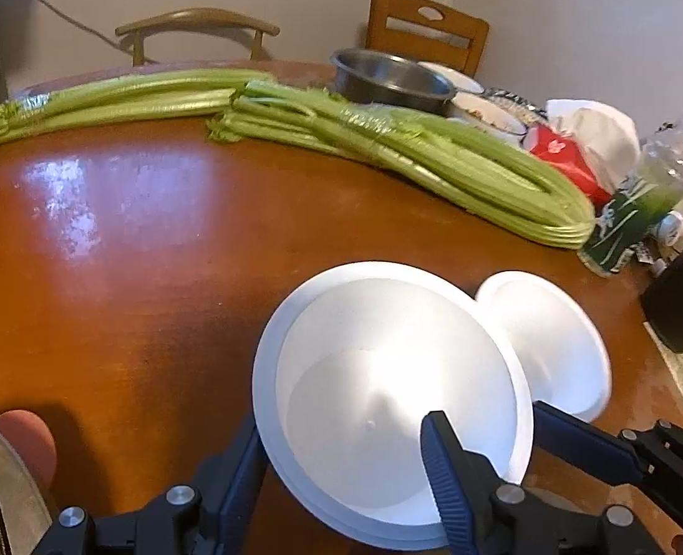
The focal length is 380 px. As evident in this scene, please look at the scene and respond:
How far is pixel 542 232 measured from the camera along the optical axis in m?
0.350

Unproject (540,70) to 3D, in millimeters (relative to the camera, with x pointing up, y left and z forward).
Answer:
(621, -564, 882)

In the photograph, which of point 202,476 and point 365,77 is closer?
point 202,476

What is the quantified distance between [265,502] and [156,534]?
0.118 meters

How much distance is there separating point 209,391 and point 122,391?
51mm

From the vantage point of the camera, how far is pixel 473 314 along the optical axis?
0.156 metres

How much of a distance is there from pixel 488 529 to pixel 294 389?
102mm

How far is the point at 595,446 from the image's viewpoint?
0.112m

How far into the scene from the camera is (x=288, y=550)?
0.481 ft

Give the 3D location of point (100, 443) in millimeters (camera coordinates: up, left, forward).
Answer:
(-82, 127, 156)

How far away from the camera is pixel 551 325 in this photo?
0.238 metres

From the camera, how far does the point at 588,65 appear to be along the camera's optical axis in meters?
0.732

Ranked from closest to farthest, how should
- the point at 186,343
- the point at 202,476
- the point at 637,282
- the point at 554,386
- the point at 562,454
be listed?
the point at 202,476 → the point at 562,454 → the point at 186,343 → the point at 554,386 → the point at 637,282

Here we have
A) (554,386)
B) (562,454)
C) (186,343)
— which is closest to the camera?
(562,454)

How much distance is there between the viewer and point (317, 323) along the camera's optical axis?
149 mm

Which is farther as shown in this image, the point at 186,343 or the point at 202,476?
the point at 186,343

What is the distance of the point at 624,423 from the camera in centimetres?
24.0

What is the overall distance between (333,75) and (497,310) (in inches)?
19.51

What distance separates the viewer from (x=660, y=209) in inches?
11.30

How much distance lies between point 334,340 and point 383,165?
249 mm

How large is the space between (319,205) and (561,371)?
0.756ft

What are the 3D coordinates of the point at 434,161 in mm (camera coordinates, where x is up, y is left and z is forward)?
(109, -84, 334)
